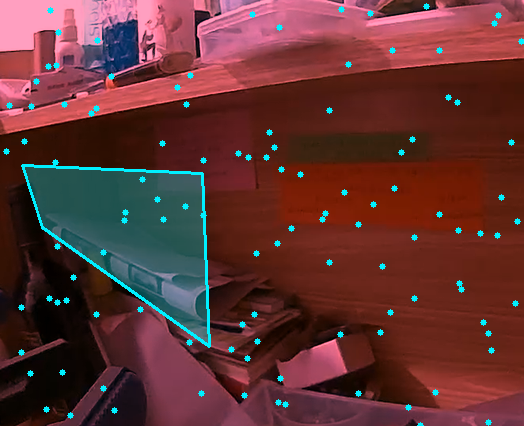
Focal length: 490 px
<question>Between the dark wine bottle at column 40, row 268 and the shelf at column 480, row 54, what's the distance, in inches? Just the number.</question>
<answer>15.6</answer>
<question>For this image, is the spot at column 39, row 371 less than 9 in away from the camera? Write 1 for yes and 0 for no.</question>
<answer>1</answer>
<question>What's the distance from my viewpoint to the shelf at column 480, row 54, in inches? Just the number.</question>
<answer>6.7</answer>
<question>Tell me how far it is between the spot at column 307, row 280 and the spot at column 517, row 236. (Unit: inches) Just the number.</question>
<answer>8.8</answer>
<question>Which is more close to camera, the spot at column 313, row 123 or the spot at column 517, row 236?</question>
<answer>spot at column 517, row 236</answer>
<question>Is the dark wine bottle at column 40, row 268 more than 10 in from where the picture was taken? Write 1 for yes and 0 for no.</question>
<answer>1</answer>
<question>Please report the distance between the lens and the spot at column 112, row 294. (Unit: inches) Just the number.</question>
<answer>18.7</answer>
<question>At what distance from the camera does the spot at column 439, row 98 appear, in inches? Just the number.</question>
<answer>15.3</answer>
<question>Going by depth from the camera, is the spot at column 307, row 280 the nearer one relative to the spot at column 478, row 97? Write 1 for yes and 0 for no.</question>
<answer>0</answer>
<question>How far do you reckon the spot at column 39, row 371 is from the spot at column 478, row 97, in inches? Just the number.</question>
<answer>14.5</answer>
